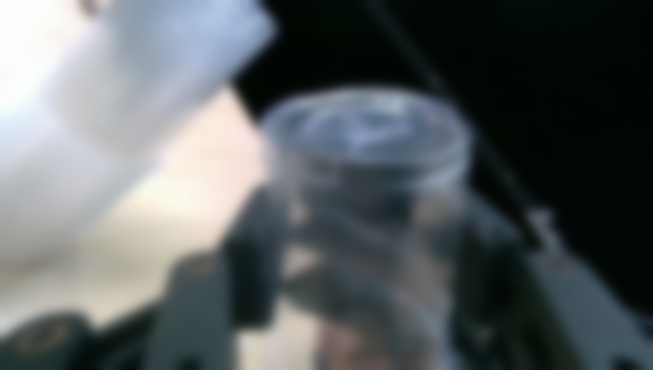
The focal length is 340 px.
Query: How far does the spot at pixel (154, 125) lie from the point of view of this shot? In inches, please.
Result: 6.2
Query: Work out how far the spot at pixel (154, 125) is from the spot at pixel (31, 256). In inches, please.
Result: 4.3
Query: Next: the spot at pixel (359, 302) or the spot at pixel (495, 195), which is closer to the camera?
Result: spot at pixel (359, 302)
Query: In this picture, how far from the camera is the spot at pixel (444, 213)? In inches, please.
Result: 2.9
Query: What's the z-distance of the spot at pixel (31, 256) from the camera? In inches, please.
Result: 7.2
